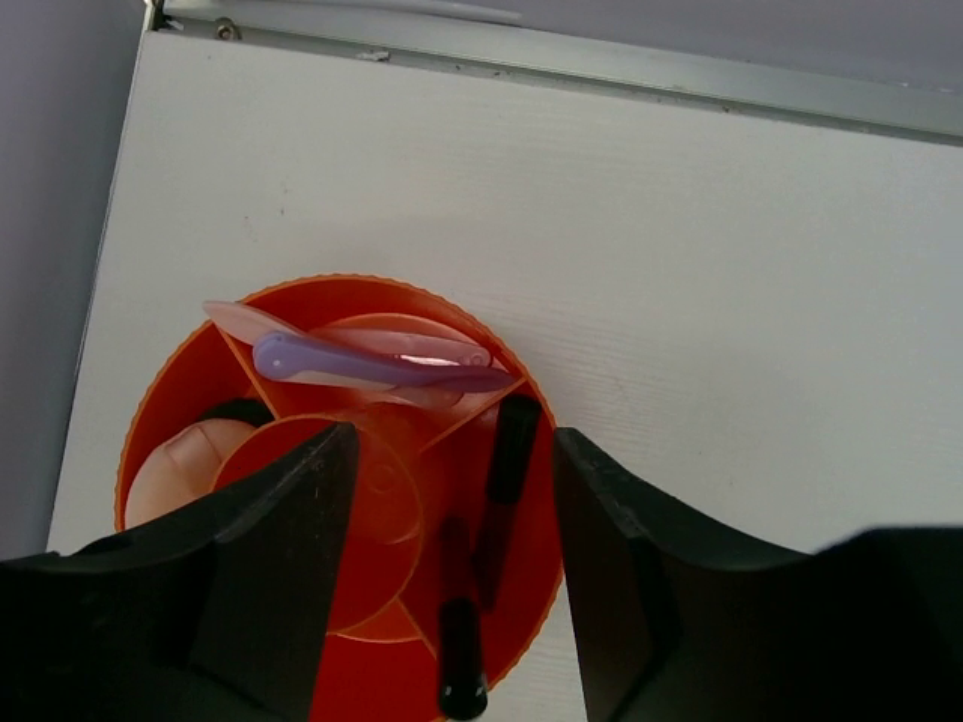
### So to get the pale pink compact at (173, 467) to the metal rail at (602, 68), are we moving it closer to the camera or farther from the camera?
farther

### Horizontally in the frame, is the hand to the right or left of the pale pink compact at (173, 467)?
right

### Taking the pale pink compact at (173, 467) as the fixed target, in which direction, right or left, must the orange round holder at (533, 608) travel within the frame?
left

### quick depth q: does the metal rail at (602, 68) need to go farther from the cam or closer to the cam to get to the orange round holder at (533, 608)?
closer

